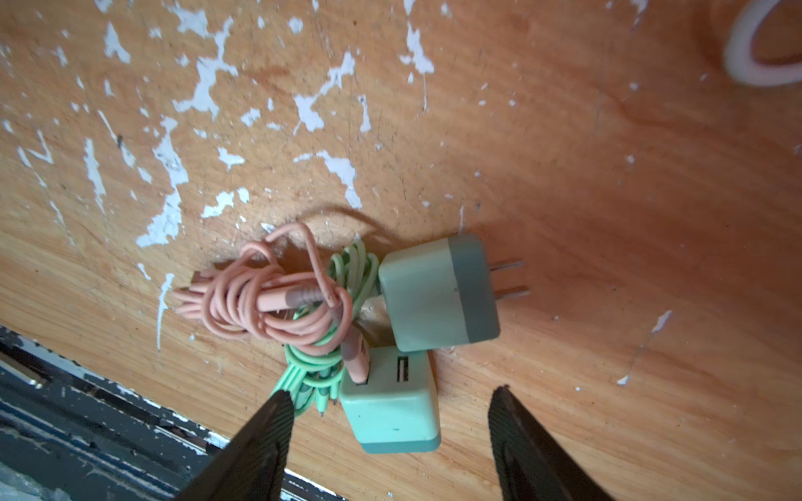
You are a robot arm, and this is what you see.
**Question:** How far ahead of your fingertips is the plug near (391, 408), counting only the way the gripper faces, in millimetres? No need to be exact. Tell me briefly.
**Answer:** 17 mm ahead.

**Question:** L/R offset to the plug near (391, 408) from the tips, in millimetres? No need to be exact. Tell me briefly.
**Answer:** Close to 1 mm right.

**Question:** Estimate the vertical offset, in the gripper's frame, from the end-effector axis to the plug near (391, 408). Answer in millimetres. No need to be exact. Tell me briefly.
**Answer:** Go 28 mm down.

